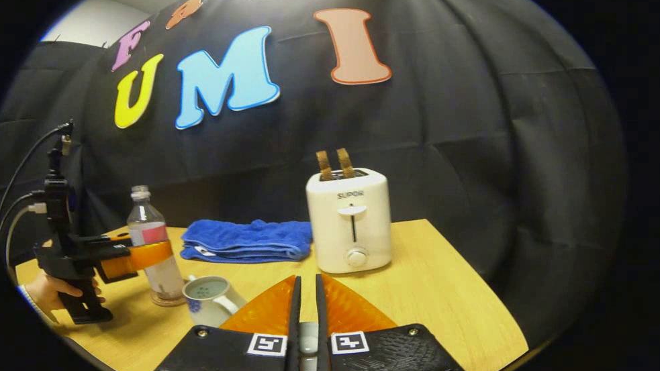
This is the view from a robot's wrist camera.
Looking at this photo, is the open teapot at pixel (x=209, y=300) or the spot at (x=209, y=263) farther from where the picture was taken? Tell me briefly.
I'd go with the spot at (x=209, y=263).
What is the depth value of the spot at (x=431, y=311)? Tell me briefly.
Close to 18.7 centimeters.
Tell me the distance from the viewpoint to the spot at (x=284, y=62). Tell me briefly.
46.5 centimeters.
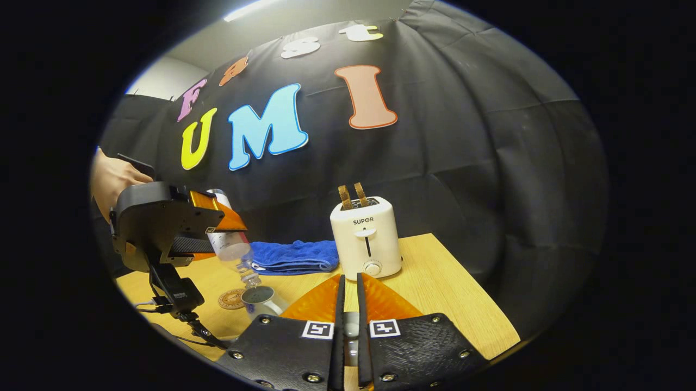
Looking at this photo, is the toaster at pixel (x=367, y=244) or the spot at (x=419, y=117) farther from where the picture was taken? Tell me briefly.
I'd go with the spot at (x=419, y=117).
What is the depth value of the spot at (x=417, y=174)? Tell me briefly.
Close to 49.5 centimeters.
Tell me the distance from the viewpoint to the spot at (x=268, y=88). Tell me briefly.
50.8 centimeters.
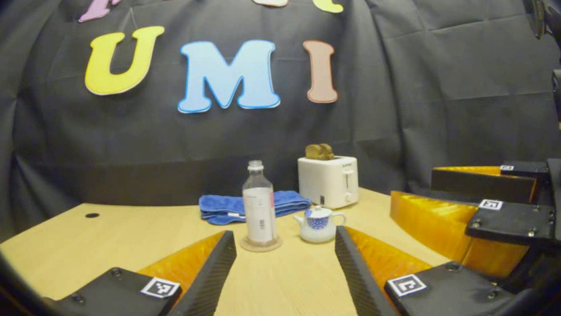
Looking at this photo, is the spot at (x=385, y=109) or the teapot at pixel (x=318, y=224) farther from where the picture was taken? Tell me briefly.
I'd go with the spot at (x=385, y=109).
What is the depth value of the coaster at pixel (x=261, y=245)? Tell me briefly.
Close to 44.5 centimeters.
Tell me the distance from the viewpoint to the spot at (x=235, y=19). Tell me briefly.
72.1 centimeters.
